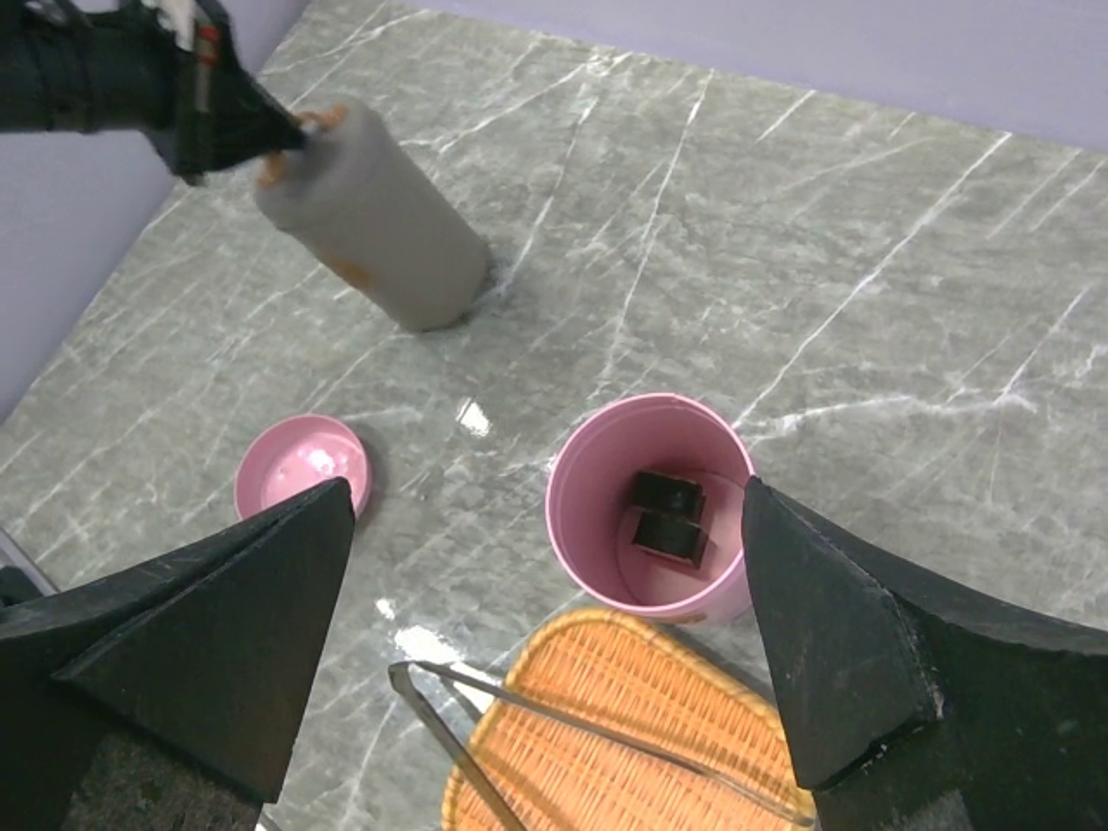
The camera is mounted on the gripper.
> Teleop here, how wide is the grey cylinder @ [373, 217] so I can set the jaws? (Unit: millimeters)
approx. 101 millimeters
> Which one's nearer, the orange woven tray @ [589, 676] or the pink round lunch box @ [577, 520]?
the pink round lunch box
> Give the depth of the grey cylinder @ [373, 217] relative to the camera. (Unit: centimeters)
approx. 47.4 centimeters
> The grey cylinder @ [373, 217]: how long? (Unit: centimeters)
approx. 18.4 centimeters
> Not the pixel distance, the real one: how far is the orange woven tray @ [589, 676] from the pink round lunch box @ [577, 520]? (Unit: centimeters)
approx. 12.6 centimeters
